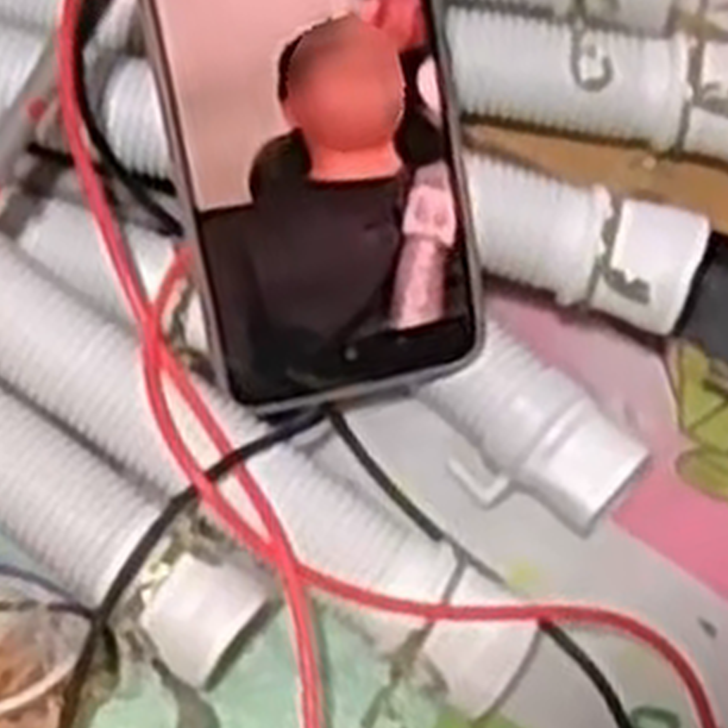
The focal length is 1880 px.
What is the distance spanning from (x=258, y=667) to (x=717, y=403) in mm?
163

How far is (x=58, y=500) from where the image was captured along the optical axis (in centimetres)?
49.9

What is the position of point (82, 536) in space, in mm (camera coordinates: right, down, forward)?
(-74, 45, 497)

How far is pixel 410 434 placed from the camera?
554 mm

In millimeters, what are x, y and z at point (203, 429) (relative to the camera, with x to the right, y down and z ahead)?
(-43, 17, 499)

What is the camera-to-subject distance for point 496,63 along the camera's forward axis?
1.774ft

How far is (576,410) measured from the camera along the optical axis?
53.6cm

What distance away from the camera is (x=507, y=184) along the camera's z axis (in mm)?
532

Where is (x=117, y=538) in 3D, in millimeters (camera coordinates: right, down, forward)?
(-64, 46, 494)

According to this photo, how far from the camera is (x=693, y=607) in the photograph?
0.55m

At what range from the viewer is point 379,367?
0.53 metres

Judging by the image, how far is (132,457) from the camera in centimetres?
49.7

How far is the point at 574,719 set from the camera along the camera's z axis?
0.53 m
